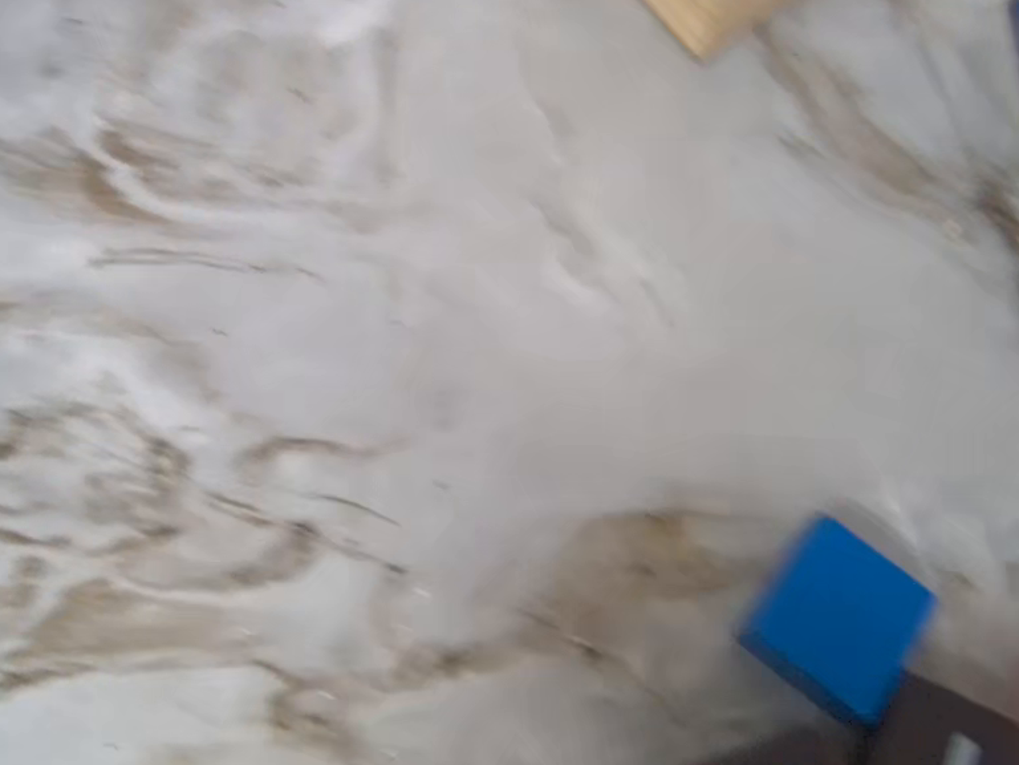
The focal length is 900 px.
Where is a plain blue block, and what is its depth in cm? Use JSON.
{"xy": [831, 627], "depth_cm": 18.6}
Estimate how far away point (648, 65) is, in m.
0.239
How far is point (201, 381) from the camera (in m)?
0.215
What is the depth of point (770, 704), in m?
0.197
